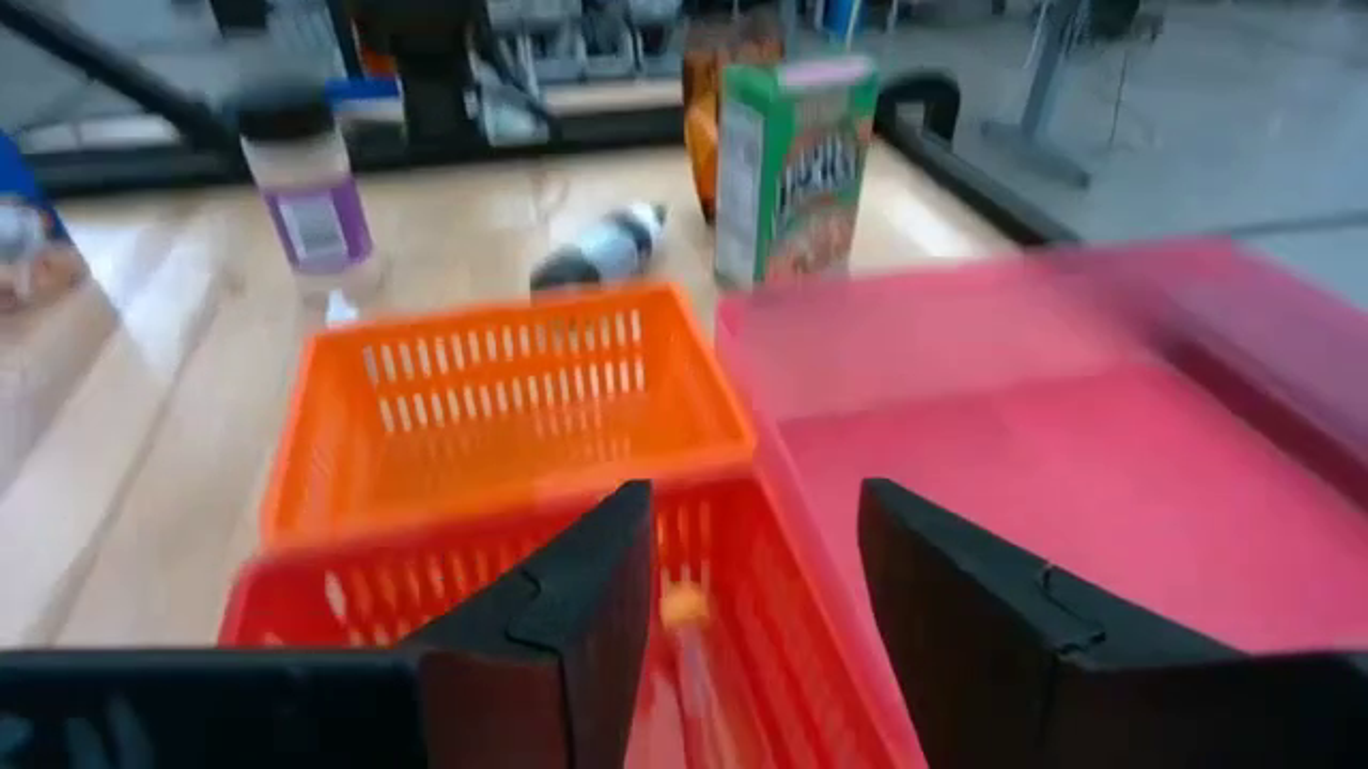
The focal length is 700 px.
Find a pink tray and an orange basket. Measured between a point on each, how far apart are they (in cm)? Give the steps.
Pink tray: at (1108, 402), depth ≈ 33.0 cm
Orange basket: at (477, 409), depth ≈ 30.8 cm
Difference in the image plane ≈ 29.4 cm
Depth difference = 33.0 - 30.8 = 2.2 cm
Total distance = sqrt(difference in the image plane^2 + depth difference^2) = sqrt(29.4^2 + 2.2^2) = 29.5 cm
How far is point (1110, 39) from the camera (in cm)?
340.7
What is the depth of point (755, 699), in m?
0.21
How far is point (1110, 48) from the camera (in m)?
3.51
